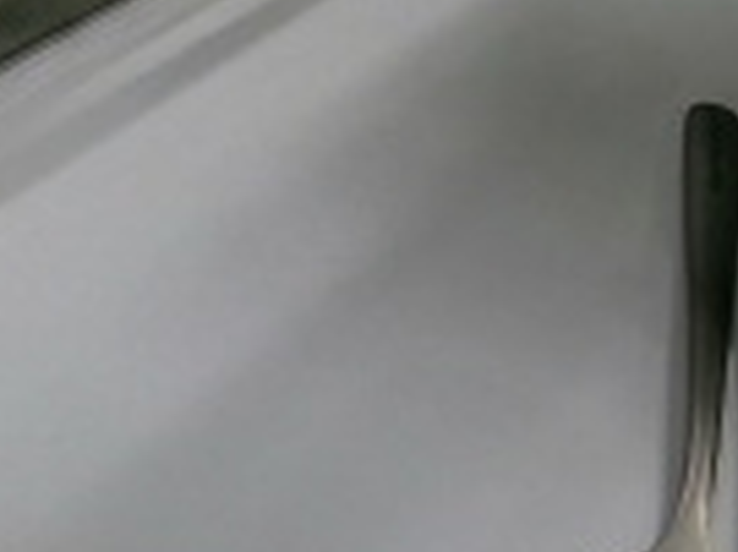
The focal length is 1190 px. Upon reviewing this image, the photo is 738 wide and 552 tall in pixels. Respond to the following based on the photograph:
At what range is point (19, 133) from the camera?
23.2cm

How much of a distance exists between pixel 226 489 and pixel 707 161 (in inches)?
5.35

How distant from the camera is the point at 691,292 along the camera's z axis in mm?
222

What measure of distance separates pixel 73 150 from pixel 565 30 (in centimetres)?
12.9

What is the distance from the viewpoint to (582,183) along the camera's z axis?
0.247 metres

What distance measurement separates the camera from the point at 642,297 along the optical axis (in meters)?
0.222

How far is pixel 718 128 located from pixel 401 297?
0.095 metres

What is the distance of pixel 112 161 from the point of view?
229mm

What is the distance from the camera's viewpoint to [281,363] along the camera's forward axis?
194mm

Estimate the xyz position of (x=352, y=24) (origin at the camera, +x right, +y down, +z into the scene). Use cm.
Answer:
(-0.4, -5.8, 28.3)

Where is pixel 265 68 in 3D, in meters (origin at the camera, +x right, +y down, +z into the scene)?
(-0.023, -0.045, 0.263)

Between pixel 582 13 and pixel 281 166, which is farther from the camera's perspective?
pixel 582 13

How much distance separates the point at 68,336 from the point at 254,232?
43 millimetres

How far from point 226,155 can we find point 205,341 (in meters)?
0.054

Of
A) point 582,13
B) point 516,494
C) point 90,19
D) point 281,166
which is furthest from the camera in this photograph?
point 582,13

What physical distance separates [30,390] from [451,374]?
0.068 m

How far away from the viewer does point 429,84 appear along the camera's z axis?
268 millimetres

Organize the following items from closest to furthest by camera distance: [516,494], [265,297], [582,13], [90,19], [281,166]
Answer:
[516,494]
[265,297]
[281,166]
[90,19]
[582,13]

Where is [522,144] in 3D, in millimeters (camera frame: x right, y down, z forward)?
(32, -27, 254)

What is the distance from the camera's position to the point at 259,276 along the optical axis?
210mm

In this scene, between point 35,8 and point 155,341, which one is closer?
point 155,341

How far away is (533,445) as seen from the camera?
188 mm

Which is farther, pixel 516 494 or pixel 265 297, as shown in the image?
pixel 265 297
